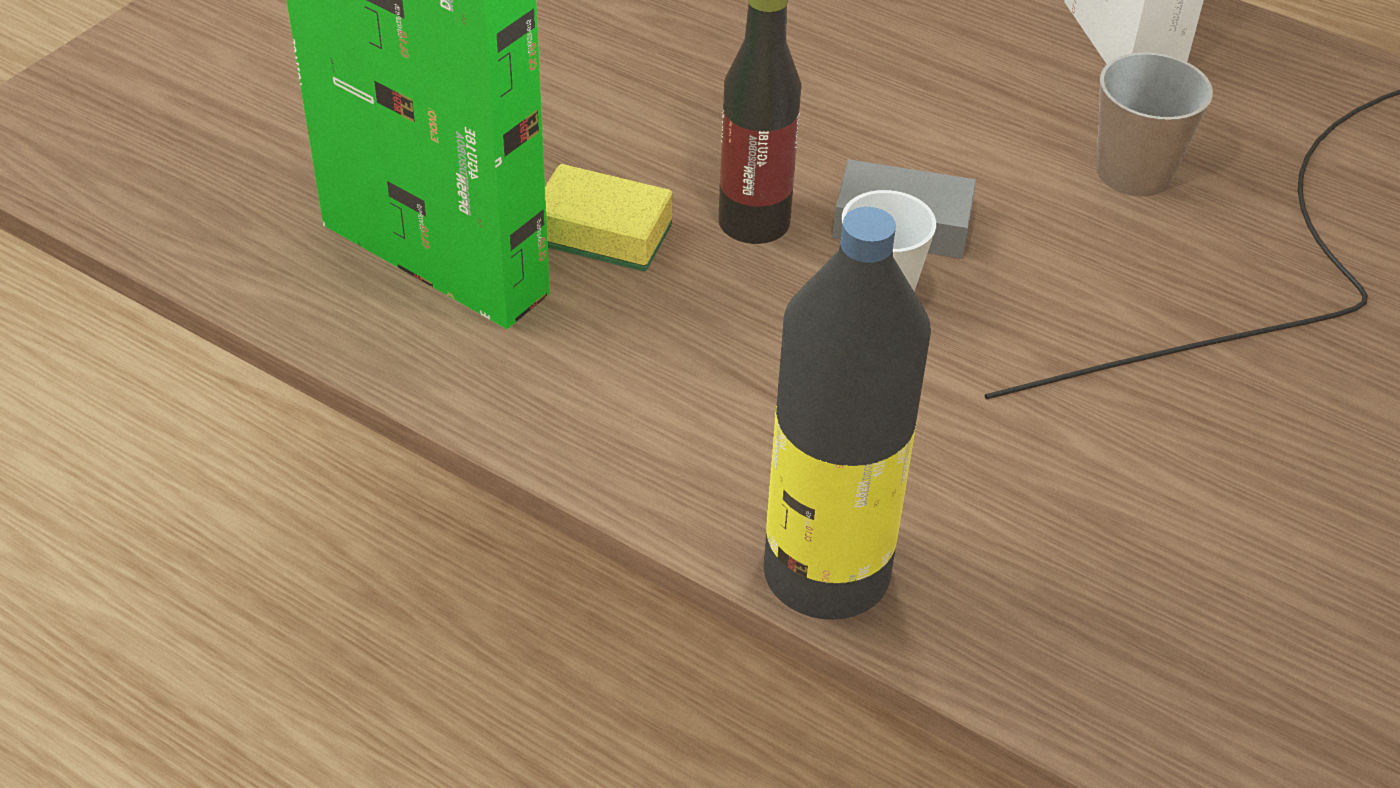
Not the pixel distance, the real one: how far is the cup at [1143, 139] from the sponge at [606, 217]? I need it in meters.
0.44

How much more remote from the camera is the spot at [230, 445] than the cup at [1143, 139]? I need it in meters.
0.74

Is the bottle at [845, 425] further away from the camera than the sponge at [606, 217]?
no

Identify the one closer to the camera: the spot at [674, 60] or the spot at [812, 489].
spot at [812, 489]

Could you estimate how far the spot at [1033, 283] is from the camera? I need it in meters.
1.45

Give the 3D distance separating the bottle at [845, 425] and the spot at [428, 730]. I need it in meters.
1.00

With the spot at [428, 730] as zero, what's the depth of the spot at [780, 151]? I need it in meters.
-0.53

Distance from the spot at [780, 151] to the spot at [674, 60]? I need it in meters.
0.28

